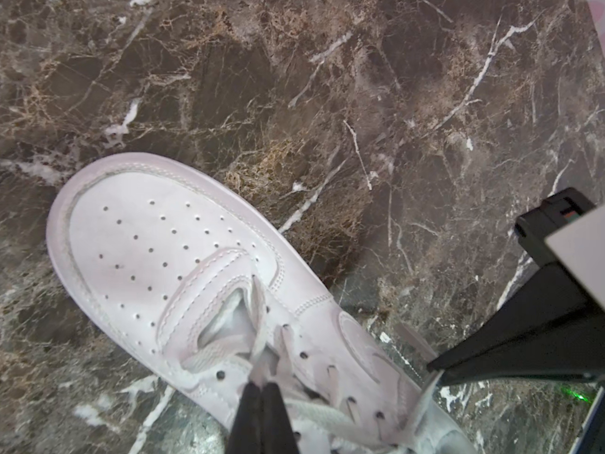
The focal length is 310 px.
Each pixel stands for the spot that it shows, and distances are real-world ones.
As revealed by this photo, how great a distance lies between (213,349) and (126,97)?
14.0 cm

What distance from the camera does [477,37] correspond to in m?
0.33

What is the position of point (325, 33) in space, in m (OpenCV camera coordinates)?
(0.015, -0.136, 0.239)

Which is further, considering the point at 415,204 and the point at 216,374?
the point at 415,204

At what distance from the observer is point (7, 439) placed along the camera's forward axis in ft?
0.46

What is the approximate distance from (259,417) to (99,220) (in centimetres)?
10.8

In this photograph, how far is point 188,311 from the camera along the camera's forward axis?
130mm

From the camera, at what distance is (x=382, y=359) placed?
171 mm

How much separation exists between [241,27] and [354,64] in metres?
0.09

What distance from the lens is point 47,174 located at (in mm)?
149

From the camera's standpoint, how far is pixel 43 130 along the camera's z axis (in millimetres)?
148

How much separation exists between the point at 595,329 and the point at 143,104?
0.24 meters

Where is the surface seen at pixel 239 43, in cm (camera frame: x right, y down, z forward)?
(-4.3, -11.4, 20.4)

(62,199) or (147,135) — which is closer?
(62,199)

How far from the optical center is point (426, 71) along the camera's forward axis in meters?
0.29

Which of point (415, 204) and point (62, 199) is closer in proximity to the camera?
point (62, 199)

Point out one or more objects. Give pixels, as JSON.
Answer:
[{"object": "lace", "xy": [256, 324]}]

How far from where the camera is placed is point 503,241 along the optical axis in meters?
0.35
